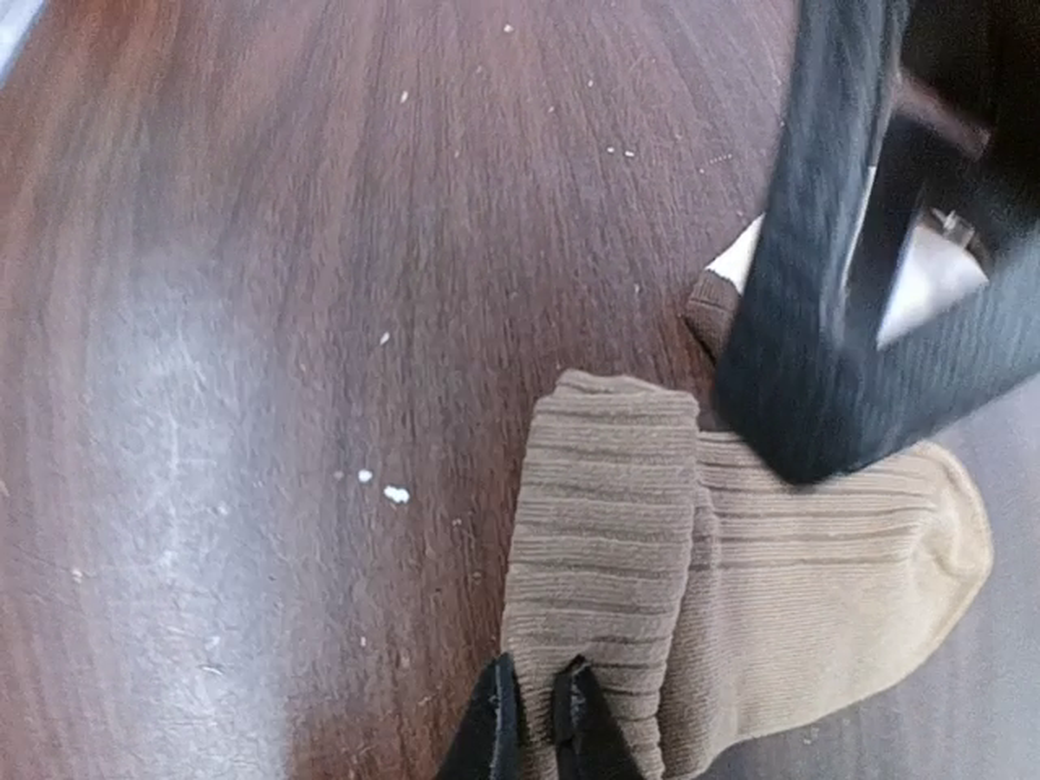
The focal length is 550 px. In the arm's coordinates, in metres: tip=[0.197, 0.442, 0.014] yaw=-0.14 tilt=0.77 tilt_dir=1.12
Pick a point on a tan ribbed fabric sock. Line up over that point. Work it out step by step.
Tan ribbed fabric sock: at (738, 605)
Spot straight below the gripper: (537, 681)
Offset right in the picture ≈ 0.054 m
Offset up in the picture ≈ 0.009 m
Picture right, in the arm's axes = (cos(yaw), sin(yaw)) = (cos(-0.14), sin(-0.14)) = (0.990, -0.140)
Picture up, in the arm's axes = (-sin(yaw), cos(yaw)) = (0.140, 0.990)
Move = offset right · picture right + offset up · picture up = 0.054 · (0.990, -0.140) + 0.009 · (0.140, 0.990) = (0.055, 0.001) m
Goal = tip + move = (0.197, 0.442) + (0.055, 0.001) = (0.252, 0.443) m
Distance to move = √(0.055² + 0.001²) = 0.055 m
Lined up before moving (within 0.02 m)? 0.055 ≥ 0.02, so no
